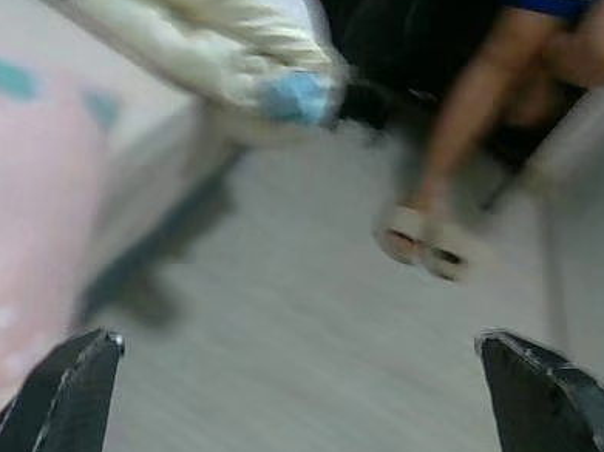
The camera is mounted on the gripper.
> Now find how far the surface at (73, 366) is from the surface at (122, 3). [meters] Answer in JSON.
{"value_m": 0.801}
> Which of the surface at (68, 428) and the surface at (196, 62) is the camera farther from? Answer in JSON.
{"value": "surface at (196, 62)"}
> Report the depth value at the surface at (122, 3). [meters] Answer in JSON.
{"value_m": 0.802}
